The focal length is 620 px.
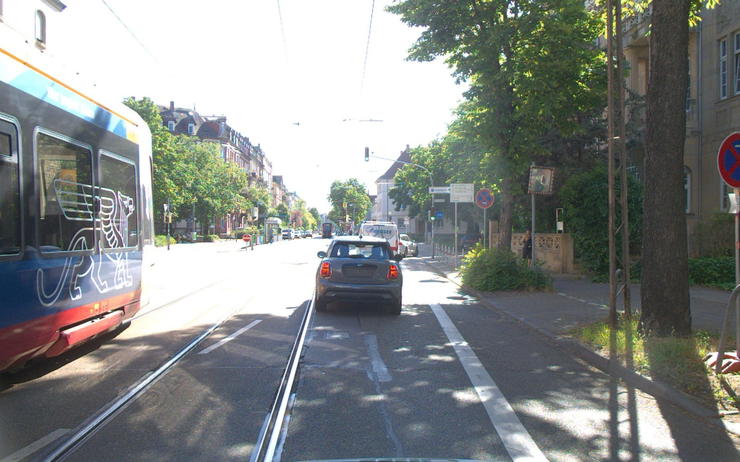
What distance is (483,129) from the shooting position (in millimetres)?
19912

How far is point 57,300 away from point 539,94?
12375 millimetres

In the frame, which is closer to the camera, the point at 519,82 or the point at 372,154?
the point at 519,82

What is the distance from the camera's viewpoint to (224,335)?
9.13 metres

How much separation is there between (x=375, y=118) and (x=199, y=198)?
138 feet

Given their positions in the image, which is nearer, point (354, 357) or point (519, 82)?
point (354, 357)

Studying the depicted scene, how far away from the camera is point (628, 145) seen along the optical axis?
371 inches

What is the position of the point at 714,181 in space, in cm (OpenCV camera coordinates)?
(1286, -166, 2367)

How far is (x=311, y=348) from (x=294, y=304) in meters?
4.72

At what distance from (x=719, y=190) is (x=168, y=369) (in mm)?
22671

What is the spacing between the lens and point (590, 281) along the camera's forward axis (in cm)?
1911

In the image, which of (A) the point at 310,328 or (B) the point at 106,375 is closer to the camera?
(B) the point at 106,375

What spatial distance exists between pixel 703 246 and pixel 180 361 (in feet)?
74.6

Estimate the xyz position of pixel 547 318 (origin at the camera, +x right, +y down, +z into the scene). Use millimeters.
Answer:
(3229, 1646, 11688)

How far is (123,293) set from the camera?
8.64 metres

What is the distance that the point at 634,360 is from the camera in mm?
7509

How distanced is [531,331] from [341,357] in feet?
13.8

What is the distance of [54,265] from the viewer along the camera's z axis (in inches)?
256

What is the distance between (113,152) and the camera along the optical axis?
831cm

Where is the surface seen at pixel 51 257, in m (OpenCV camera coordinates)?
(-3.36, 0.30, 6.45)

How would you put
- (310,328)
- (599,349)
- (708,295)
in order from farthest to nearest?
(708,295) → (310,328) → (599,349)

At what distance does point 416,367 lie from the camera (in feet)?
23.5

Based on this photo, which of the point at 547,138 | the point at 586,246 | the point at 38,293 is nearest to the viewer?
the point at 38,293
